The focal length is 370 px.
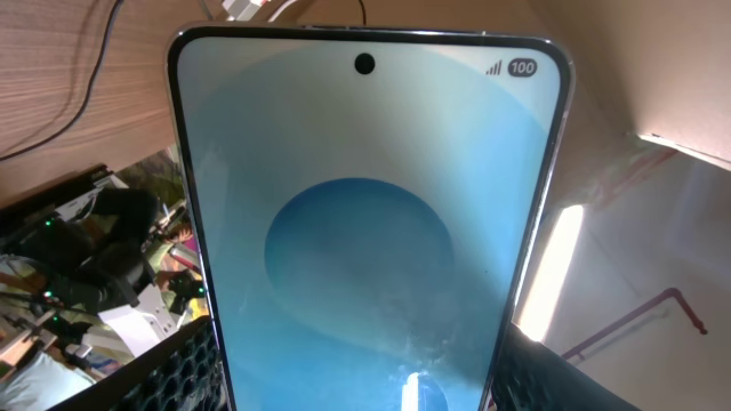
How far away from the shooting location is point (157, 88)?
1.634 feet

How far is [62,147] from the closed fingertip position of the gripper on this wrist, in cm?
47.8

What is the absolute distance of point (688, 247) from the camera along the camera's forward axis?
7.929 feet

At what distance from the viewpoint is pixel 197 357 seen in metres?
0.087

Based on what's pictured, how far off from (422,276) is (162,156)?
2.429 m

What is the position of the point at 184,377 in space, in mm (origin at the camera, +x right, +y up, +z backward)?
(-40, -37, -81)

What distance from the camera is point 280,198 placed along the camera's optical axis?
0.248 feet

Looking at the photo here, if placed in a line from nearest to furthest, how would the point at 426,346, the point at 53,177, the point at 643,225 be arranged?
the point at 426,346, the point at 53,177, the point at 643,225

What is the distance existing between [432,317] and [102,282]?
504 mm

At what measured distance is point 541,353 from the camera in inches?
2.98

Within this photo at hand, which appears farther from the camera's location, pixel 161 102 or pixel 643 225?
pixel 643 225

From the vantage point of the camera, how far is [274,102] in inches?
2.68

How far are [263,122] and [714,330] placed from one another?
3130 millimetres

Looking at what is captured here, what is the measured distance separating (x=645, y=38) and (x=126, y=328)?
895 mm

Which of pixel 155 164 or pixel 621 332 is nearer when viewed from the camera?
pixel 155 164

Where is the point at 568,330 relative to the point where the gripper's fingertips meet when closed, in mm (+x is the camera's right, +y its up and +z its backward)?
(1424, -838, -2491)

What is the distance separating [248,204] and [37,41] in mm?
298

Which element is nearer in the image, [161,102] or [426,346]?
[426,346]

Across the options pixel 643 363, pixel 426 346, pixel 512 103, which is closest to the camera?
pixel 512 103

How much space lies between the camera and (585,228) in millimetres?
2763

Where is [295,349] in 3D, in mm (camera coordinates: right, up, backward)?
(-17, -35, -91)

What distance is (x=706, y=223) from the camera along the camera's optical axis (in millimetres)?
2408

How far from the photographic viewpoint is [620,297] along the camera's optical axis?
98.76 inches

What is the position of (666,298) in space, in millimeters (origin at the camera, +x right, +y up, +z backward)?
(1947, -595, -2372)

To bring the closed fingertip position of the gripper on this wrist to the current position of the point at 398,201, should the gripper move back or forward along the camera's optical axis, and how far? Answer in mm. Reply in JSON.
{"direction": "back", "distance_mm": 20}

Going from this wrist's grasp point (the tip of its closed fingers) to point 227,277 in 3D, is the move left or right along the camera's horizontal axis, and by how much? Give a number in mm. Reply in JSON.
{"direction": "left", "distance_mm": 30}

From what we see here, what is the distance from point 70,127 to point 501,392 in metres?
0.480
